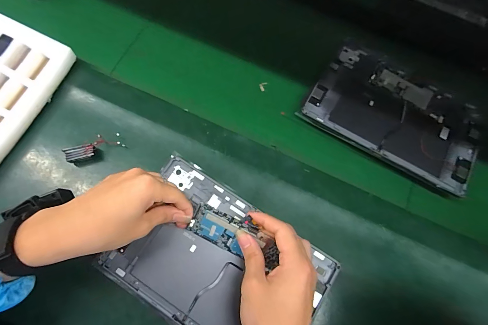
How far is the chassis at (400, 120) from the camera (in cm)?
42.2
